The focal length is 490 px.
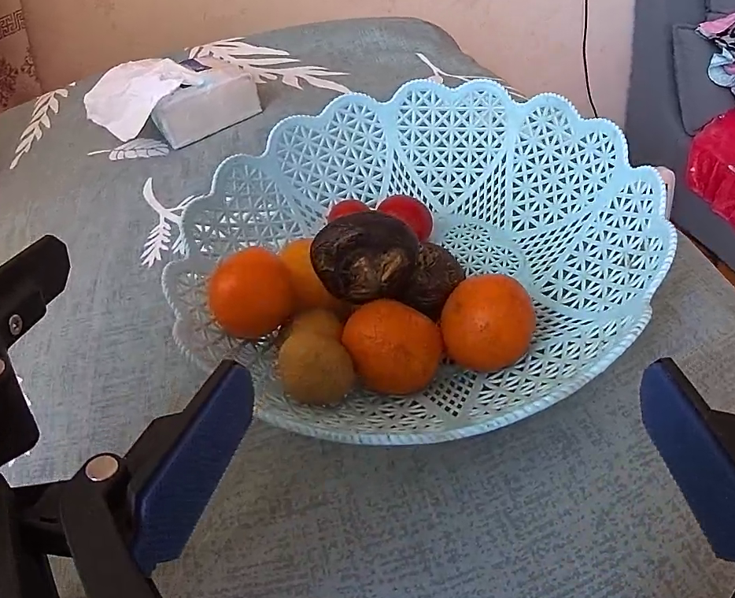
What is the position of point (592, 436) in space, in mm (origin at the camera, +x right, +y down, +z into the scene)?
(81, 53, 161)

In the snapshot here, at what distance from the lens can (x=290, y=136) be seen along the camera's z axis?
260mm

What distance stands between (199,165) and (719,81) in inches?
52.13

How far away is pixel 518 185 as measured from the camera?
0.803ft

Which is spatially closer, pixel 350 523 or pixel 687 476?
pixel 687 476

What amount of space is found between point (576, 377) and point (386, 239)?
86 mm

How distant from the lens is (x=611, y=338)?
146 millimetres

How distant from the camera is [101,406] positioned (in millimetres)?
207

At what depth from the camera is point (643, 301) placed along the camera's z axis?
0.14 meters

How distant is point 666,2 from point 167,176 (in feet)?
4.64

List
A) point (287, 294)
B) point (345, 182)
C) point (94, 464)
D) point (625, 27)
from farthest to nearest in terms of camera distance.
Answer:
1. point (625, 27)
2. point (345, 182)
3. point (287, 294)
4. point (94, 464)

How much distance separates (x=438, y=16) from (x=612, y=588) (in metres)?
1.25

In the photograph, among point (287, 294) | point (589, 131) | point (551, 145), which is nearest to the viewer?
point (287, 294)

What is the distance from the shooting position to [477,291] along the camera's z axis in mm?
178

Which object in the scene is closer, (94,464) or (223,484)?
(94,464)

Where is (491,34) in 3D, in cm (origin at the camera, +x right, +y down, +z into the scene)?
(31.7, -70.2, 112.1)

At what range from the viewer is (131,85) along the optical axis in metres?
0.37

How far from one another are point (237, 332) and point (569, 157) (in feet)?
0.58

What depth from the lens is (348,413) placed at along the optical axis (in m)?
0.17

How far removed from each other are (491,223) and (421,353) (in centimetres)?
10.8

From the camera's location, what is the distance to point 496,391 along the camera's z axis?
17.1 cm

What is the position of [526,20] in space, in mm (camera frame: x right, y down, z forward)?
(417, -752, 1109)
